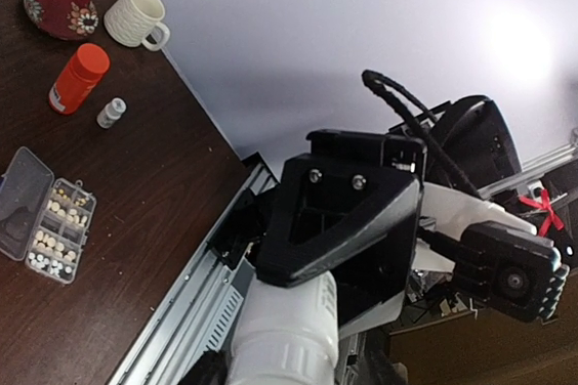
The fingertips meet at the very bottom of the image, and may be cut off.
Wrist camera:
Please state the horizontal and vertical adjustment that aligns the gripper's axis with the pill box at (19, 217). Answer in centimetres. left 32.3 cm / down 7.6 cm
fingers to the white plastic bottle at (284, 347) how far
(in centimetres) approximately 1.7 cm
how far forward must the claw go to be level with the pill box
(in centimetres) approximately 21.3 cm
